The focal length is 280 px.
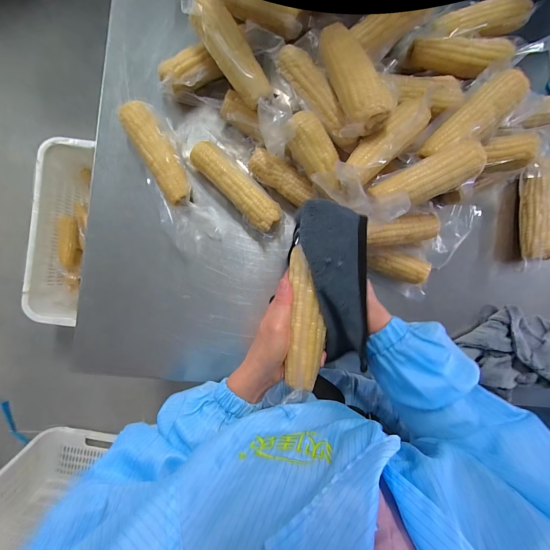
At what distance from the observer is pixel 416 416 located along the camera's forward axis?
296mm

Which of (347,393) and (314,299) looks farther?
(347,393)

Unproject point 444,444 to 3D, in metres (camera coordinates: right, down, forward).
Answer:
(0.160, 0.161, 0.250)

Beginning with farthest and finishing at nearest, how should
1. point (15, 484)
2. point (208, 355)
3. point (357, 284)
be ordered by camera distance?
point (15, 484), point (208, 355), point (357, 284)

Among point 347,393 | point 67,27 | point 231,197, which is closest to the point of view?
point 347,393

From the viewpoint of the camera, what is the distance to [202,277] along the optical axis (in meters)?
0.473

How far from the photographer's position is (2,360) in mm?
1202

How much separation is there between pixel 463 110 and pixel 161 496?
548 millimetres

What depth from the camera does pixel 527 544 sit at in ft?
0.505

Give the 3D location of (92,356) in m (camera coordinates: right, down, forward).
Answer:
(-0.292, 0.131, 0.450)

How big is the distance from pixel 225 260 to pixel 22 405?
138.3cm

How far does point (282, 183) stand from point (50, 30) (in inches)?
62.34

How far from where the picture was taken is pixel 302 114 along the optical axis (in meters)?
0.375

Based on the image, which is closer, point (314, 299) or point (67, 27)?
point (314, 299)

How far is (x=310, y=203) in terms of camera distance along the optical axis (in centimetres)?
32.3

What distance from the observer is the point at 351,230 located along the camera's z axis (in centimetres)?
29.1

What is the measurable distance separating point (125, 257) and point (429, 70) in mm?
592

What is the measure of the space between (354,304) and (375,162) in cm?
18.8

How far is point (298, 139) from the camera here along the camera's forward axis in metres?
0.381

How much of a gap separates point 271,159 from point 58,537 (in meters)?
0.456

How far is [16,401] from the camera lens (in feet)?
3.972

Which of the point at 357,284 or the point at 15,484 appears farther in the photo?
the point at 15,484

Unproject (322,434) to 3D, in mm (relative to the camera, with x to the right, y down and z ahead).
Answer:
(44, 149, 251)
